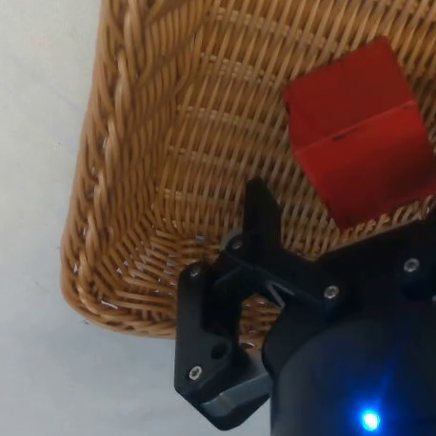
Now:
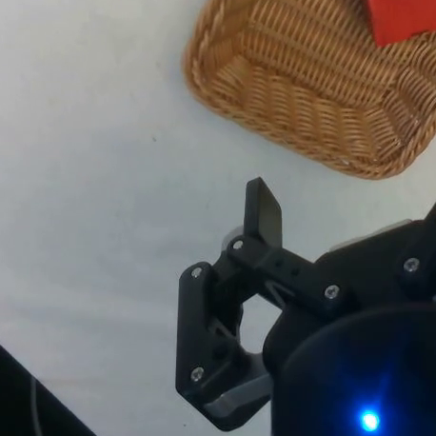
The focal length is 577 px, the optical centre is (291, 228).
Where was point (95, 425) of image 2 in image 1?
out of view
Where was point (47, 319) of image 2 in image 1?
out of view
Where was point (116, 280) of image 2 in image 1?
out of view
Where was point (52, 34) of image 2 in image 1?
out of view
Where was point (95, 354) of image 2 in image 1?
out of view
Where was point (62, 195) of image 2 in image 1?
out of view
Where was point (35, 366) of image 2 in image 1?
out of view
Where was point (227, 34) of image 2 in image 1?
[123, 231]
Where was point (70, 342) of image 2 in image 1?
out of view
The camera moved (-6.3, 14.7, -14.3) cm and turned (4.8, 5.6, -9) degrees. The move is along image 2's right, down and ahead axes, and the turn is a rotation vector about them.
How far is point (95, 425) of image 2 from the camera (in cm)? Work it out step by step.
Match in image 1: out of view, so can't triangulate
Depth ≈ 78.8 cm
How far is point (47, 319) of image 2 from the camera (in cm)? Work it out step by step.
Match in image 1: out of view, so can't triangulate
Depth ≈ 65.0 cm
